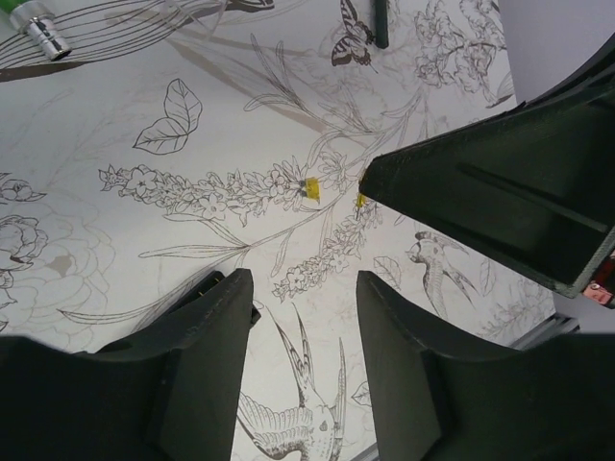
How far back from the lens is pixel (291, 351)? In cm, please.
31.7 centimeters
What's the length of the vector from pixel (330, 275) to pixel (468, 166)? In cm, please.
22.9 centimeters
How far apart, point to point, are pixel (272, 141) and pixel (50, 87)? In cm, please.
16.1 centimeters
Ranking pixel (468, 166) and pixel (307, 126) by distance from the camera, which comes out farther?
pixel (307, 126)
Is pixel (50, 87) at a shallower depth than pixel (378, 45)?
yes
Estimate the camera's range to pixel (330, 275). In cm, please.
34.8 centimeters
